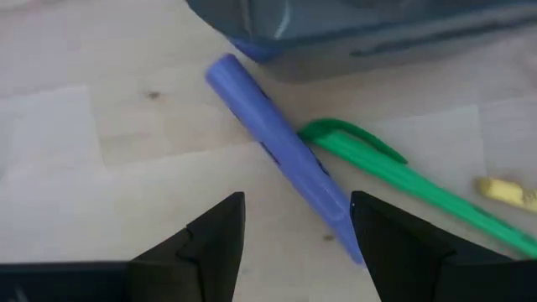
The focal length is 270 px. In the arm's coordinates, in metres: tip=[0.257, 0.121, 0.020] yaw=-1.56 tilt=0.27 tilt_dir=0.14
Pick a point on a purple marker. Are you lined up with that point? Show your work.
Purple marker: pixel (281, 151)
Spot straight below the gripper: (293, 187)
Offset right in the image ≈ -0.006 m
Offset up in the image ≈ 0.019 m
Image right, in the arm's axes = (cos(yaw), sin(yaw)) = (cos(-1.56), sin(-1.56)) = (0.011, -1.000)
Image up, in the arm's axes = (-sin(yaw), cos(yaw)) = (1.000, 0.011)
Move = offset right × image right + offset up × image up = -0.006 × (0.011, -1.000) + 0.019 × (1.000, 0.011) = (0.019, 0.006) m
Target = tip + move = (0.257, 0.121) + (0.019, 0.006) = (0.276, 0.127) m
Length of the move = √(0.019² + 0.006²) = 0.01992 m
Lined up (within 0.02 m)? 0.01992 < 0.02, so yes
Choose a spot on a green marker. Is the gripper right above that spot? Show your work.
Green marker: pixel (403, 175)
Spot straight below the gripper: (293, 187)
Offset right in the image ≈ 0.056 m
Offset up in the image ≈ 0.005 m
Image right, in the arm's axes = (cos(yaw), sin(yaw)) = (cos(-1.56), sin(-1.56)) = (0.011, -1.000)
Image up, in the arm's axes = (-sin(yaw), cos(yaw)) = (1.000, 0.011)
Move = offset right × image right + offset up × image up = 0.056 × (0.011, -1.000) + 0.005 × (1.000, 0.011) = (0.006, -0.056) m
Target = tip + move = (0.257, 0.121) + (0.006, -0.056) = (0.263, 0.065) m
Length of the move = √(0.006² + (-0.056)²) = 0.056 m
Lined up (within 0.02 m)? 0.056 ≥ 0.02, so no
